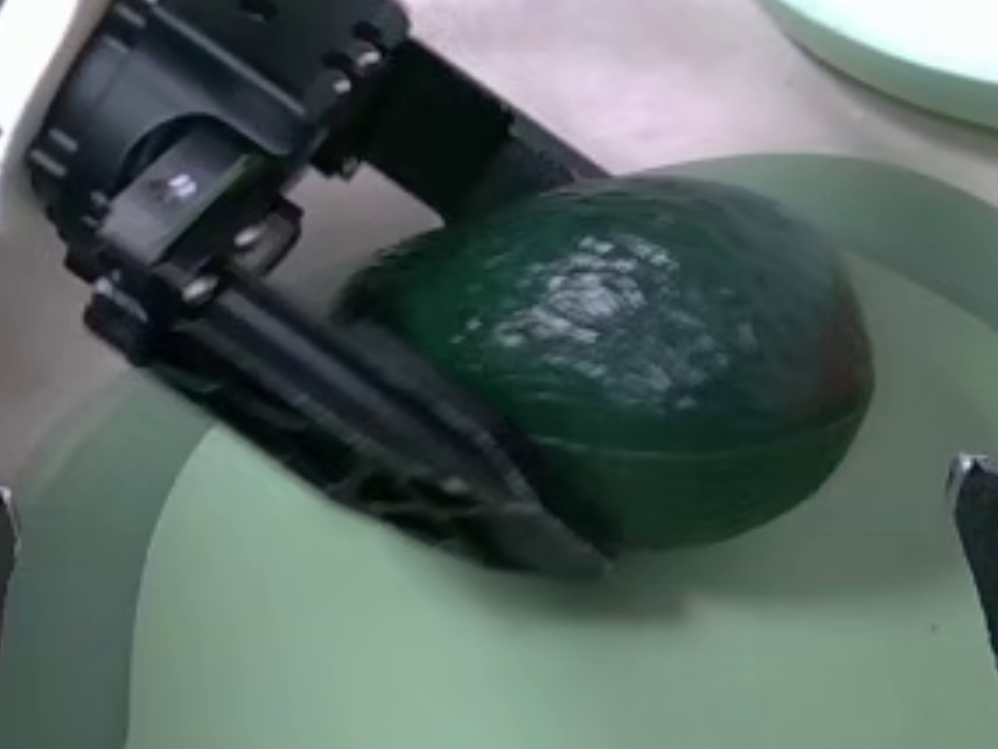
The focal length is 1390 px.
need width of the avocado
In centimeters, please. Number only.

6.2

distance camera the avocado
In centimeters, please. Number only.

19.5

